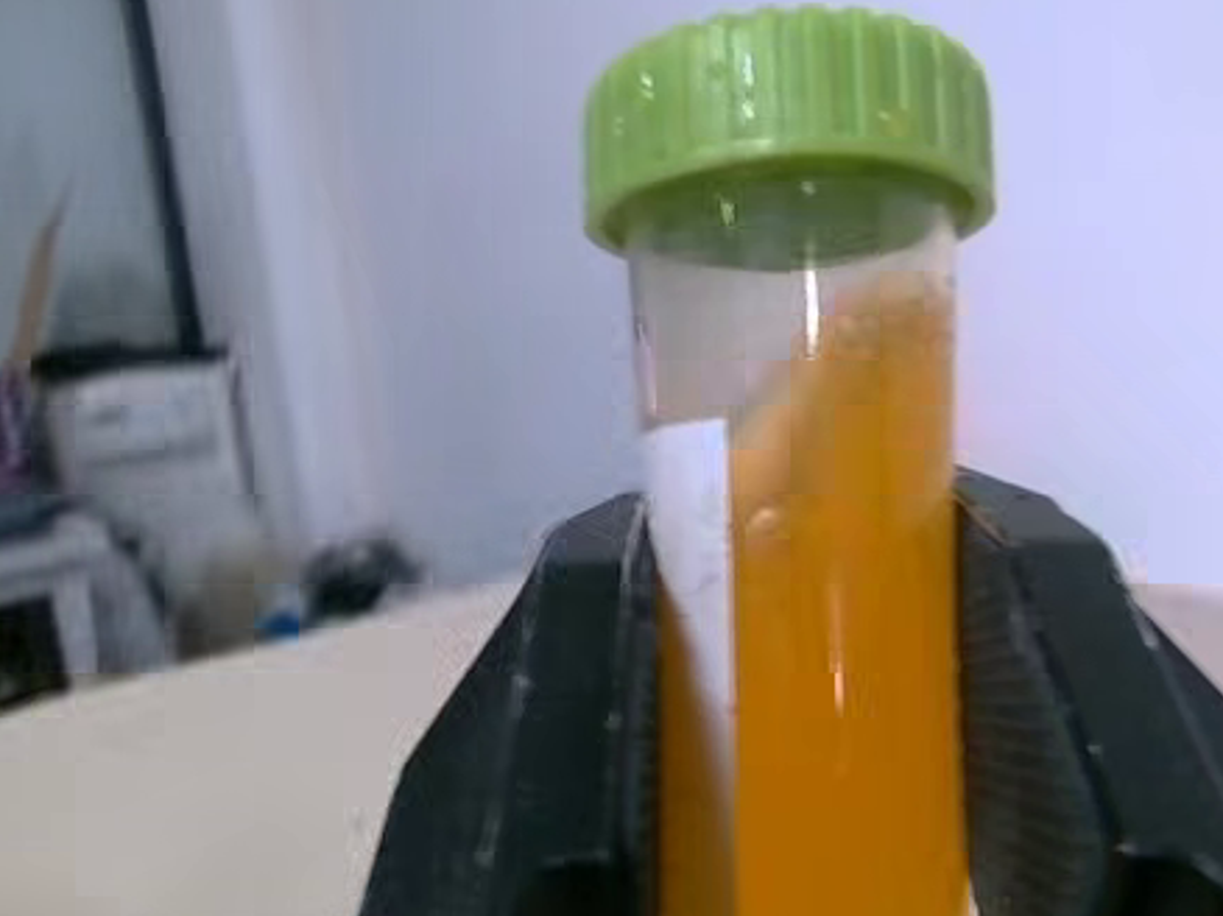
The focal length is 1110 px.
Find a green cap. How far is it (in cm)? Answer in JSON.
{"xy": [772, 87], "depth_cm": 7.1}
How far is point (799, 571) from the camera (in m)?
0.077
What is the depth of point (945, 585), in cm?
8.2
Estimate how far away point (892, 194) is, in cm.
7.6
